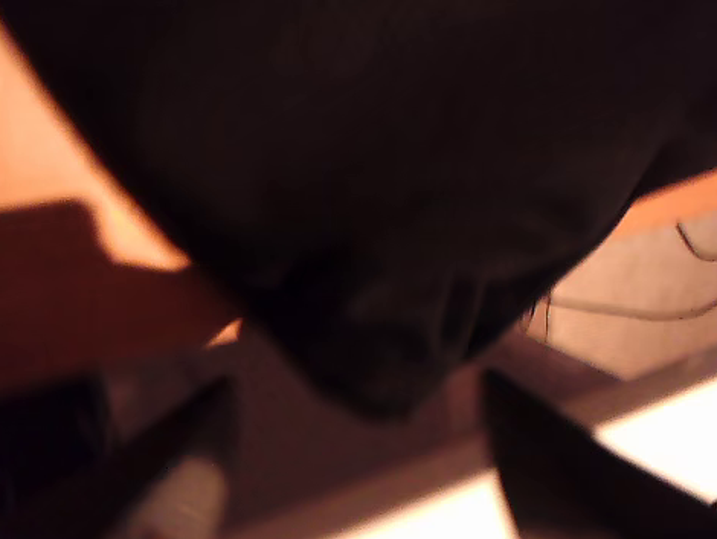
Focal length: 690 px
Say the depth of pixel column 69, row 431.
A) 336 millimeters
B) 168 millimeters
B
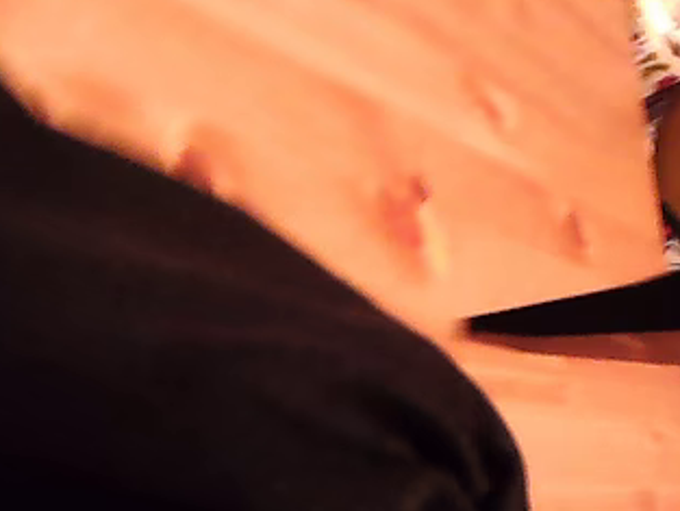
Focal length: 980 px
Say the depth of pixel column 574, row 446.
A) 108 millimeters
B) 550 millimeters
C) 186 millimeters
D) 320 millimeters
B
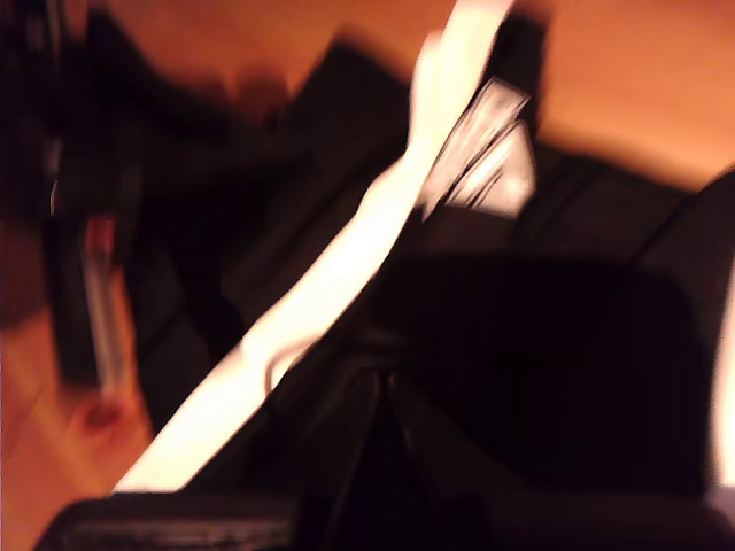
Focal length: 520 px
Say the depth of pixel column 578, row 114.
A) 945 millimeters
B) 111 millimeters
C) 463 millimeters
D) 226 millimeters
D
